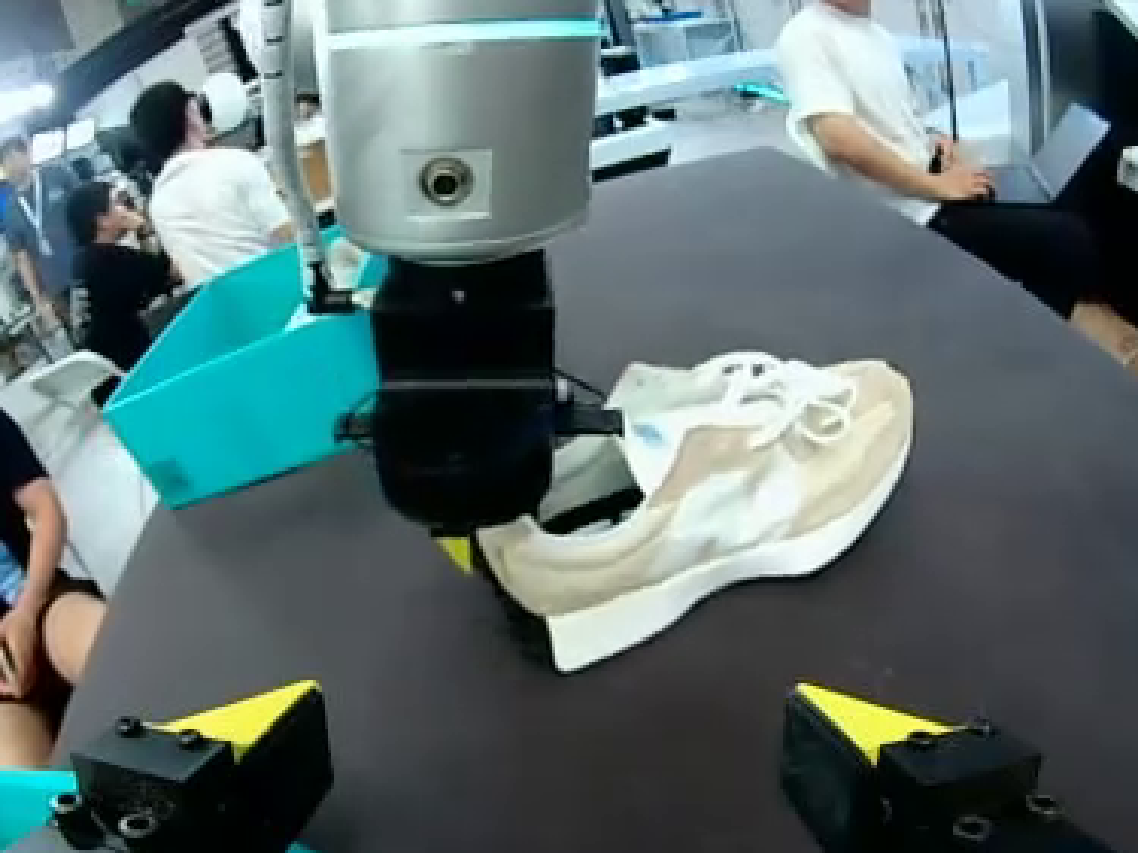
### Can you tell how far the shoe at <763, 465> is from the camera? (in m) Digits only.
0.319

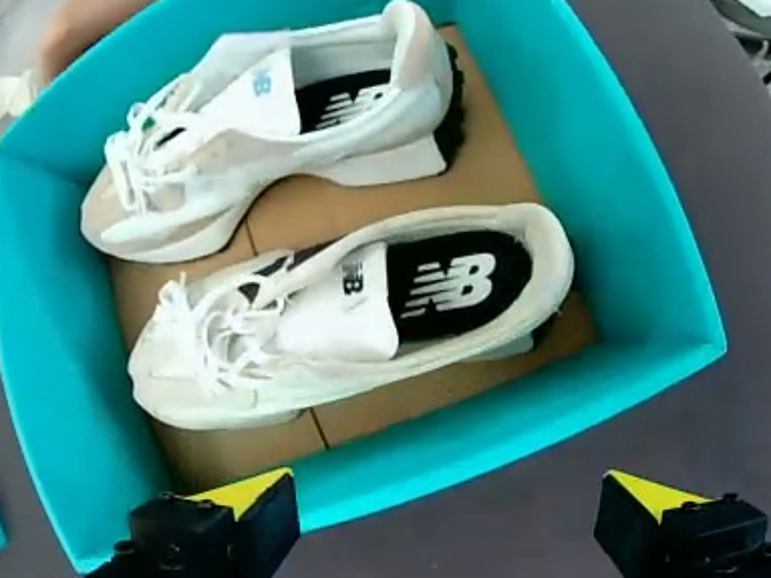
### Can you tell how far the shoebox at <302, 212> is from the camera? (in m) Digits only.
0.285

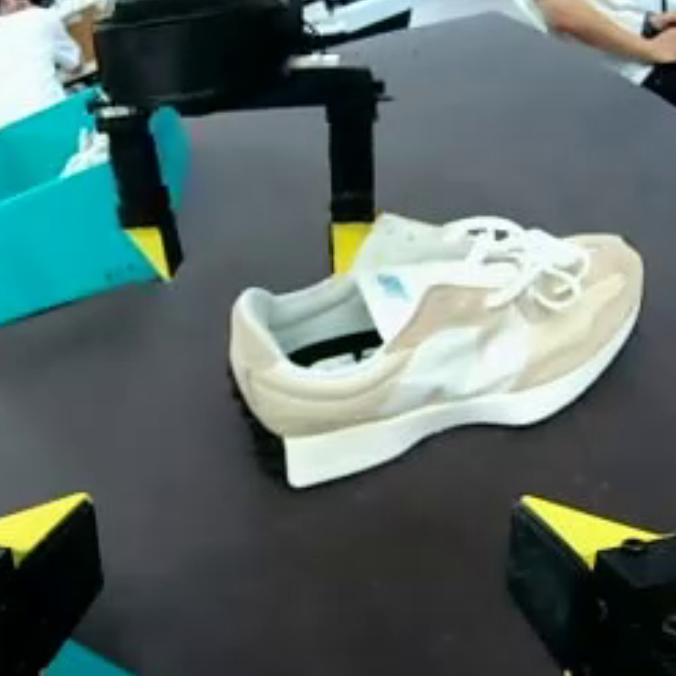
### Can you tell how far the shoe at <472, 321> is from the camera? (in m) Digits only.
0.309

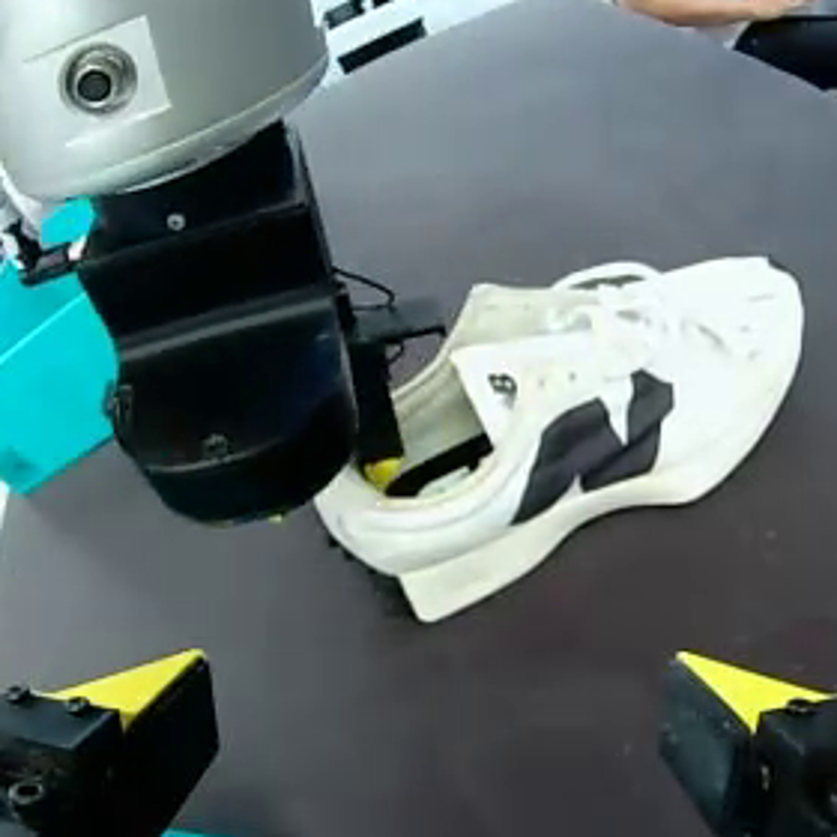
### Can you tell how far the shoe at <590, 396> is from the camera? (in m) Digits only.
0.280

